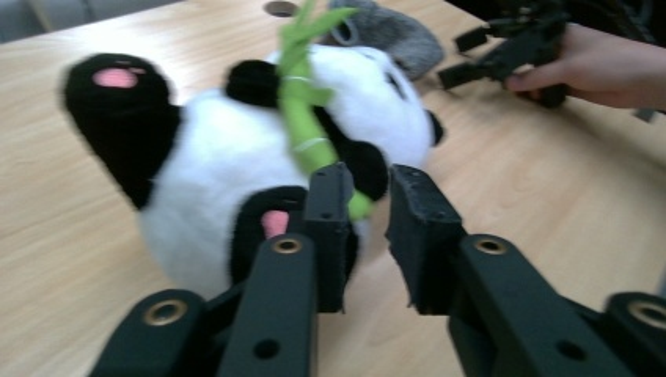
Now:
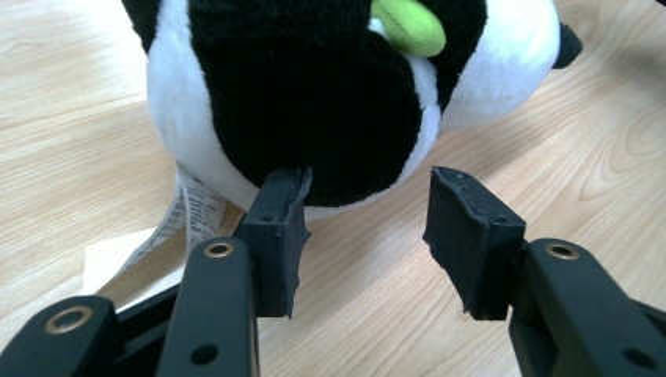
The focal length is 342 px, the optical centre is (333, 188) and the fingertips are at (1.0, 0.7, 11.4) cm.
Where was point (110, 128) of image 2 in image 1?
[90, 224]
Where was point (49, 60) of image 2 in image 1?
[39, 174]
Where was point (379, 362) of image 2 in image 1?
out of view
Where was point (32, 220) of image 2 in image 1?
[31, 308]
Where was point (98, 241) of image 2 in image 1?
[85, 317]
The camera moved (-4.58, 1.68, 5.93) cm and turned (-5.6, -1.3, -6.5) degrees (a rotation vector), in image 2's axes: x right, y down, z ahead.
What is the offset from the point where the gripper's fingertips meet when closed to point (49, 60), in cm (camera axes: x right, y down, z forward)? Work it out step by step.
Same point in image 1: (39, 174)
Lens distortion: small
With the camera's turn undone = (39, 174) rotated by (5.6, 1.3, 6.5) degrees = (54, 108)
Disparity in y = 108 - 60 = 48 px
Pixels from centre = 108 - 188 = -80 px
Depth = (focal length * move down - pixels from centre * move ahead) / disparity = (342 * 1.68 - (-80) * 5.93) / 48 = (574.56 - (-474.4)) / 48 = 1048.96 / 48 = 21.9 cm
Right of the camera: about -18.4 cm
Down from the camera: about -8.3 cm
Offset = (right, down, depth) - fingertips = (-18.4, -8.3, 21.9) - (1.0, 0.7, 11.4) = (-19.4, -9.0, 10.5) cm
Between the fingers? no
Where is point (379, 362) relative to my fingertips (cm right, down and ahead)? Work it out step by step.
Same point in image 1: out of view, so can't triangulate
Depth: about 15.6 cm
Right of the camera = (x - centre x) * depth / focal length = (379 - 333) * 15.6 / 342 = 2.1 cm
Down from the camera = (y - centre y) * depth / focal length = (362 - 188) * 15.6 / 342 = 7.9 cm
Offset = (right, down, depth) - fingertips = (2.1, 7.9, 15.6) - (1.0, 0.7, 11.4) = (1.1, 7.2, 4.2) cm
Between the fingers? no
